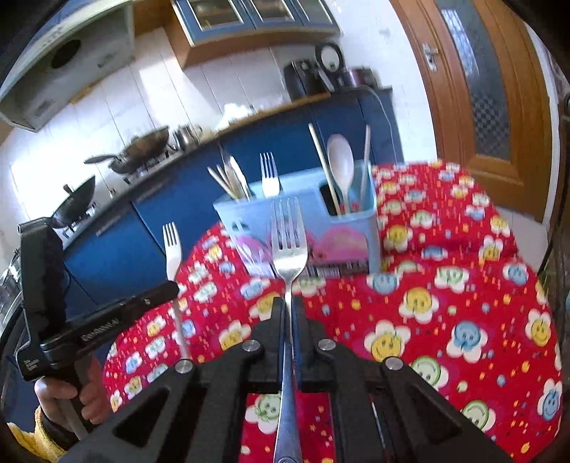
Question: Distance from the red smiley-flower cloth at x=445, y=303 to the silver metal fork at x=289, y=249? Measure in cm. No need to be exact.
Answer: 15 cm

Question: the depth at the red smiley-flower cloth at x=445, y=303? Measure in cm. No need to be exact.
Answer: 16 cm

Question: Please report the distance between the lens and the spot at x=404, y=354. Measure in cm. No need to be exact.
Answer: 14 cm

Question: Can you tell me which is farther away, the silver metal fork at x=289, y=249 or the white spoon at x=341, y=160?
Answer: the white spoon

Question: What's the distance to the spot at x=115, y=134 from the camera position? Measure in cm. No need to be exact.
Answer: 79 cm

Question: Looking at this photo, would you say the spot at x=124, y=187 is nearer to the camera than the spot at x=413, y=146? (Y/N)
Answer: Y

